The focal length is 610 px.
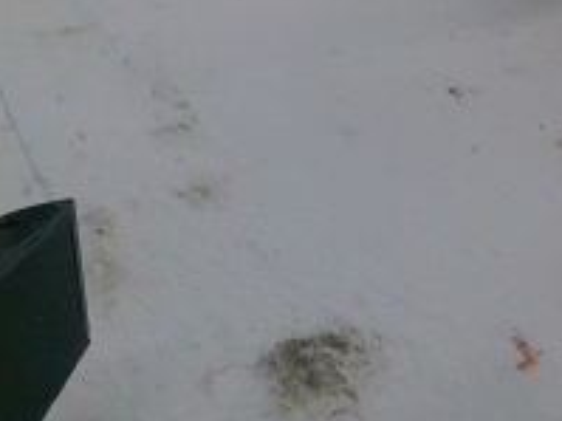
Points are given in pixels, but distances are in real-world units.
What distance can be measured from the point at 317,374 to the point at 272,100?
130 mm

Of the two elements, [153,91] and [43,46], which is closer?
[153,91]

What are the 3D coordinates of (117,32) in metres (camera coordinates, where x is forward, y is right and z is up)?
(0.281, -0.075, 0.081)

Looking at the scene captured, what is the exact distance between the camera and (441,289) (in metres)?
0.170

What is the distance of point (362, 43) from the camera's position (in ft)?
0.956

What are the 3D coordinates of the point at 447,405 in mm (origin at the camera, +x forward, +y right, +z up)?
(141, 39, -45)

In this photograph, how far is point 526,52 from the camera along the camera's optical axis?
0.976 ft

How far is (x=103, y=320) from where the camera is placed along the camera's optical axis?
152 millimetres

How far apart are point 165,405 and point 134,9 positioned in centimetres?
22.5

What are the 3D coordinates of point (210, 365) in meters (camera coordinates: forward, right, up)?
(0.145, -0.017, -0.037)

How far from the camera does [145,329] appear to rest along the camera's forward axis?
0.152 meters

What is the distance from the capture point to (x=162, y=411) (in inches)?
5.28

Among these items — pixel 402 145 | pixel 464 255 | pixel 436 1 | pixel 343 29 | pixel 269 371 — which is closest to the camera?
pixel 269 371

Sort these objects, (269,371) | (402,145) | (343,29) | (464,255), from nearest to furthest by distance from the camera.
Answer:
(269,371), (464,255), (402,145), (343,29)

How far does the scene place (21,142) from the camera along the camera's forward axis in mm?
209

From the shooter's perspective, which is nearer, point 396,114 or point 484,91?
point 396,114

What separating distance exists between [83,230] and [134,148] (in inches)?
1.73

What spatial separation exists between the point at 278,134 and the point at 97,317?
0.101 m

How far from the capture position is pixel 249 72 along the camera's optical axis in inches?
10.29

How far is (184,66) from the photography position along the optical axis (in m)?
0.261

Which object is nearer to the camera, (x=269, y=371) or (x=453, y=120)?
(x=269, y=371)

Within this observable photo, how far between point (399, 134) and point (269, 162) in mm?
54

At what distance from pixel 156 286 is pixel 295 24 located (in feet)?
0.605
